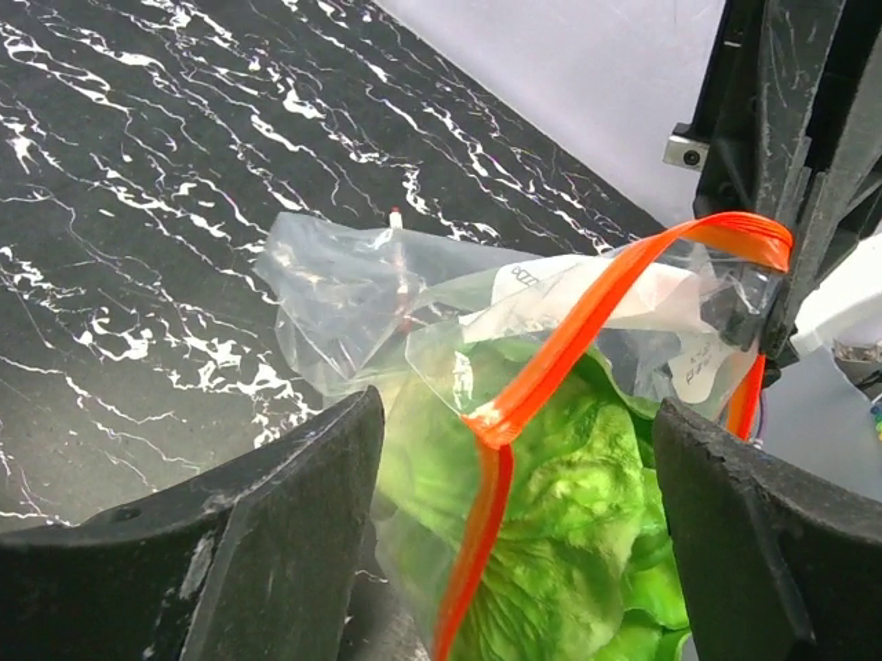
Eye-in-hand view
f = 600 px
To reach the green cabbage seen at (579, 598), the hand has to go right.
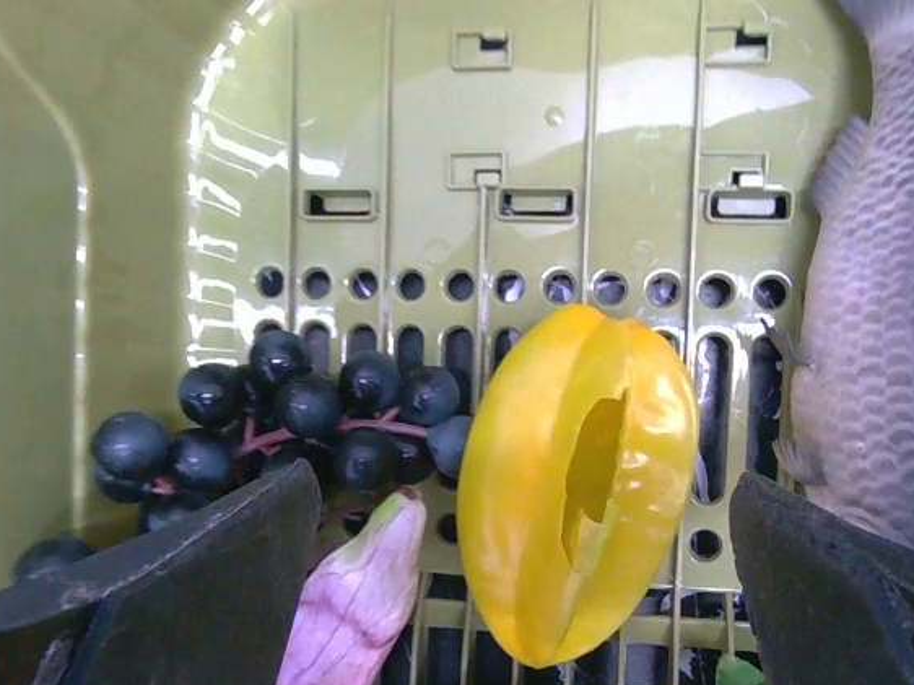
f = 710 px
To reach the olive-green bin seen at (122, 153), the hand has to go left.
